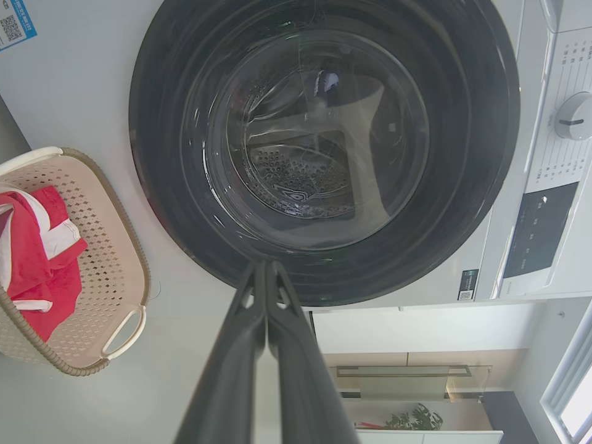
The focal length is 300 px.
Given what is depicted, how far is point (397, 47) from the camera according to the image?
34.9 cm

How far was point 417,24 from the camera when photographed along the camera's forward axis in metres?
0.325

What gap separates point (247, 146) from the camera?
0.428 metres

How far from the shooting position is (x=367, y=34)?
1.139 feet

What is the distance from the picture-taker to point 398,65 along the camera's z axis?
36.2 cm

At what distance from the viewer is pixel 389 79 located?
0.377 m

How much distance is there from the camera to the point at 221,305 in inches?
20.45
